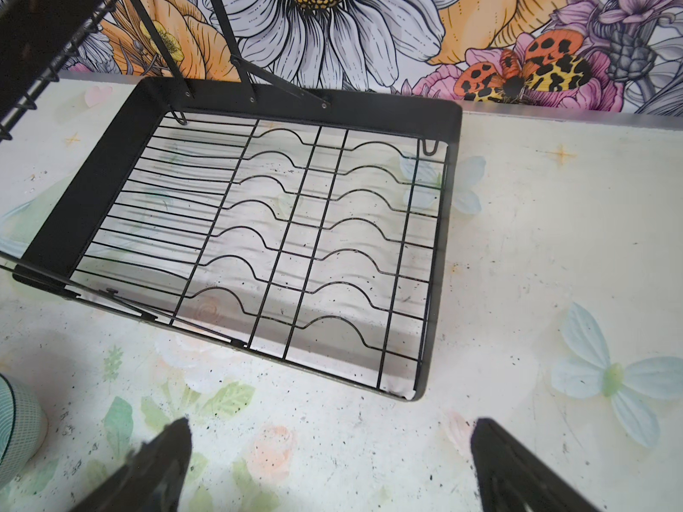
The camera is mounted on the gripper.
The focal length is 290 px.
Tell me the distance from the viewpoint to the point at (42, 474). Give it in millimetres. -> 263 millimetres.
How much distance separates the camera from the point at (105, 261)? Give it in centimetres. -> 35 centimetres.
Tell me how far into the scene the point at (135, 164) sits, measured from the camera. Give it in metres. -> 0.39 metres.
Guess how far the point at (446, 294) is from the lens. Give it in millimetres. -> 302 millimetres.
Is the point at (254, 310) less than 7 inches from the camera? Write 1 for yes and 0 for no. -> 0
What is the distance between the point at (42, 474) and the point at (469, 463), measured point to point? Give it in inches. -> 16 inches.
